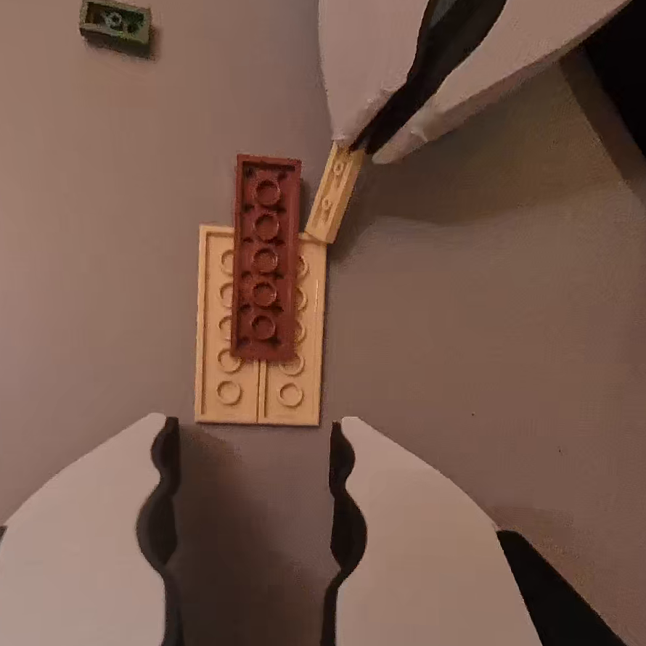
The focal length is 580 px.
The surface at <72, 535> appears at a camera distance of 81 mm.
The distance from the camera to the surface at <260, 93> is 166 mm.
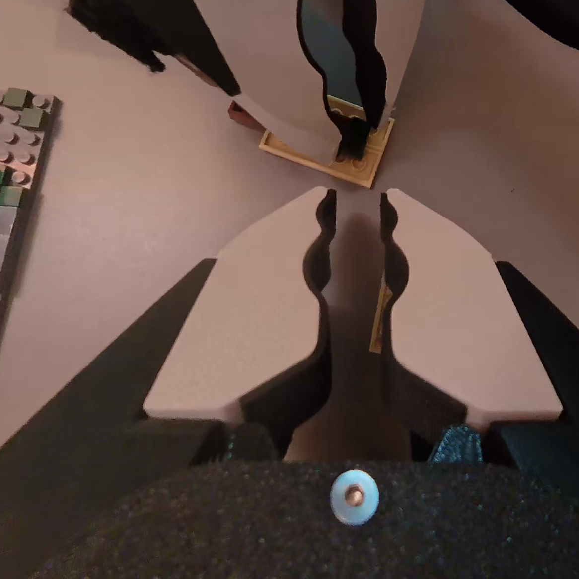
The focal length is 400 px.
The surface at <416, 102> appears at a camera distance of 156 mm.
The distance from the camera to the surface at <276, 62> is 101 mm.
